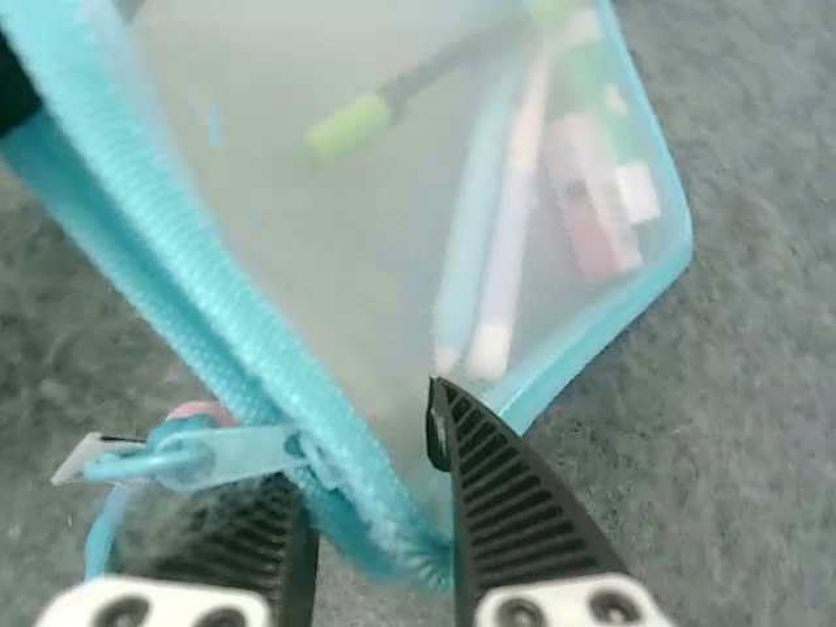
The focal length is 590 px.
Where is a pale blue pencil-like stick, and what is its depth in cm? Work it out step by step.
Position in the image: (468, 235)
Edges: (455, 209), (492, 216)
Span in pixels = √((492 − 455)² + (216 − 209)²) = 38 px
True span ≈ 1.4 cm
Depth = focal length × true span ÷ span in pixels = 590 × 1.4 ÷ 38 = 21.7 cm
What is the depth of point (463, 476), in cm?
10.4
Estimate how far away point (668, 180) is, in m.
0.235
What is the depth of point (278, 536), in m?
0.090
